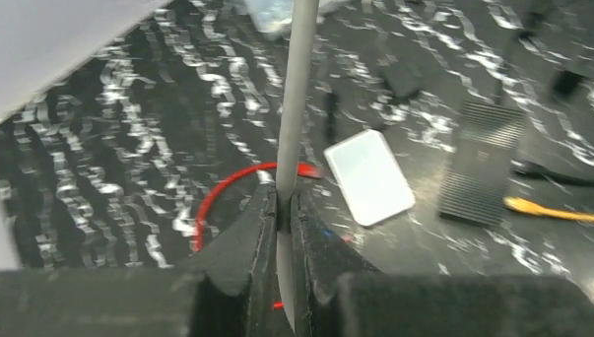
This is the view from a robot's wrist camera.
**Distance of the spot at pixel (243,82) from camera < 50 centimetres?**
No.

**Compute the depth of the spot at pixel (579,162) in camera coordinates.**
47.9 centimetres.

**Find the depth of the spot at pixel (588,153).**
47.9 centimetres.

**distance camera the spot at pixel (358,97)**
56.4 centimetres.

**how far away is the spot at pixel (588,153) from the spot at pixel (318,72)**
33.7 centimetres.

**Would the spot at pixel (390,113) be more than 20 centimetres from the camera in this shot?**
Yes.

